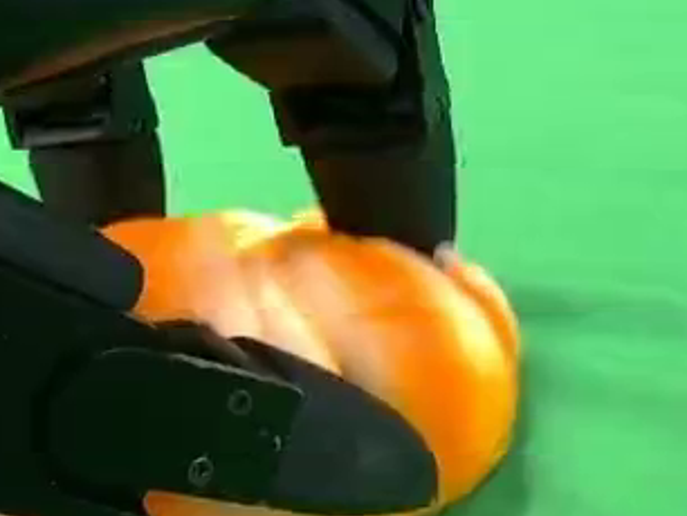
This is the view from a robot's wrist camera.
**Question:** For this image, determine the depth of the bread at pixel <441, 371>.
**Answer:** Roughly 5.3 in from the viewpoint.

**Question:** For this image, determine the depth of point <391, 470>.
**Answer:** Roughly 4.5 in from the viewpoint.

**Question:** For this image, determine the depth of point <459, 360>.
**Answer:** Roughly 5.4 in from the viewpoint.

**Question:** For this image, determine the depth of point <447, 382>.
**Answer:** Roughly 5.3 in from the viewpoint.

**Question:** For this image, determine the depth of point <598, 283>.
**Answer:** Roughly 7.6 in from the viewpoint.

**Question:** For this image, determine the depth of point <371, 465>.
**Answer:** Roughly 4.4 in from the viewpoint.

